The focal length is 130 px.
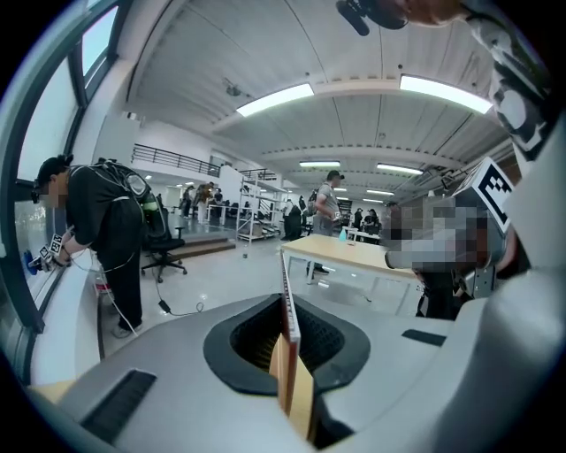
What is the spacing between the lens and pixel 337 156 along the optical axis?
10.178 ft

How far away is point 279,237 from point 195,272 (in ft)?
11.442

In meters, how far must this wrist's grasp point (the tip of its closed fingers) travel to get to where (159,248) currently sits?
1.928

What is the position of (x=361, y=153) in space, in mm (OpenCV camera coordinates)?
(1926, -1845, 2698)

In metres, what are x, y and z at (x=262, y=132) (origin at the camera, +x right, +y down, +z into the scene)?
(-0.449, -2.278, 2.705)

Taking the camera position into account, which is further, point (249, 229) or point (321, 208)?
point (249, 229)

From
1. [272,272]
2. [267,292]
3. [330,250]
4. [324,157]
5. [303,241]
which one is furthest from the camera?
[324,157]

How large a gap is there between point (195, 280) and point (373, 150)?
428.0 centimetres

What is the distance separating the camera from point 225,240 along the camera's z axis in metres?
3.189

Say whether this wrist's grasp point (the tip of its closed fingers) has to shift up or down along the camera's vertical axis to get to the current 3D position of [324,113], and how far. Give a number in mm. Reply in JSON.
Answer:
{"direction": "up", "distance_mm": 2097}

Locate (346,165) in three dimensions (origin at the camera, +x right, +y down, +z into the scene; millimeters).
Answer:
(2068, -2073, 3792)

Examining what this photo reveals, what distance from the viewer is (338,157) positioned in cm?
316.5

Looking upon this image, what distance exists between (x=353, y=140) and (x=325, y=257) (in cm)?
303.3

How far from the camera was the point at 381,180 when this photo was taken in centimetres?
423.0

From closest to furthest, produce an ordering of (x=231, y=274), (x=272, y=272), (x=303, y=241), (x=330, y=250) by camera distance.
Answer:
1. (x=330, y=250)
2. (x=303, y=241)
3. (x=231, y=274)
4. (x=272, y=272)

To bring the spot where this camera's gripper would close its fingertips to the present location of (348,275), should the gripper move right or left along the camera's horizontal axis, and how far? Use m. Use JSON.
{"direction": "right", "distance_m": 1.260}

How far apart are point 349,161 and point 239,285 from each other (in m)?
4.212

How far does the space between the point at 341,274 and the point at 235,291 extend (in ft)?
6.175

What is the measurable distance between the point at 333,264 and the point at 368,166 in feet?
13.810

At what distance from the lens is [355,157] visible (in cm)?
302.7

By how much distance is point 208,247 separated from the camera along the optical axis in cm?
253.3

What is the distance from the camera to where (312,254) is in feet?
2.889

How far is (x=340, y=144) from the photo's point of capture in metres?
2.760

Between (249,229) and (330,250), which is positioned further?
(249,229)

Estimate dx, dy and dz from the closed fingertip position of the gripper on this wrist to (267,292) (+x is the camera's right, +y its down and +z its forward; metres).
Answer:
(-0.182, 0.731, 1.468)

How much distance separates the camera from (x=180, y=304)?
1.032m

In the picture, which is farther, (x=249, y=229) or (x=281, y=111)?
(x=249, y=229)
